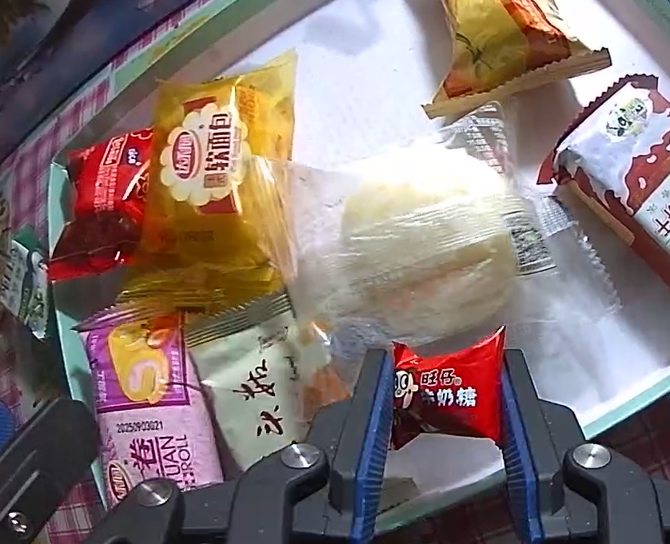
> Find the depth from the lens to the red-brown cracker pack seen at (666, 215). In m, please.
0.118 metres
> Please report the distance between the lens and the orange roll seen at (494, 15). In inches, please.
5.6 inches
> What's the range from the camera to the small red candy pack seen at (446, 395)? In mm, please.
109 millimetres
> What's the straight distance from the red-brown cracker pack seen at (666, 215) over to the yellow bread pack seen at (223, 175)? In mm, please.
145 millimetres
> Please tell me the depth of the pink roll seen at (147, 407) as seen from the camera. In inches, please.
6.7 inches
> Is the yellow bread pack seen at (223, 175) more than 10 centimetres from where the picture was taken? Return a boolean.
true
